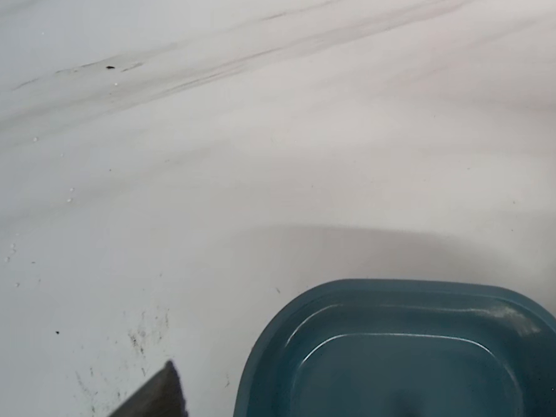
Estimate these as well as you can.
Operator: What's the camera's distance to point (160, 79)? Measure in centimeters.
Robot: The depth is 34.7 cm.
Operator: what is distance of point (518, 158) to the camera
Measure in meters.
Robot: Roughly 0.283 m.
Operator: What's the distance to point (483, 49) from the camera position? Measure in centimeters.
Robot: 31.8 cm or so.
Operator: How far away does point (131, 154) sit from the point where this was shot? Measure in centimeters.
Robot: That's 32.9 cm.
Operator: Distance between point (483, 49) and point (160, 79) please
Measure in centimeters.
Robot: The distance is about 26.2 cm.
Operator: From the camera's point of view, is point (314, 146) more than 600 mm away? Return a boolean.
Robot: false
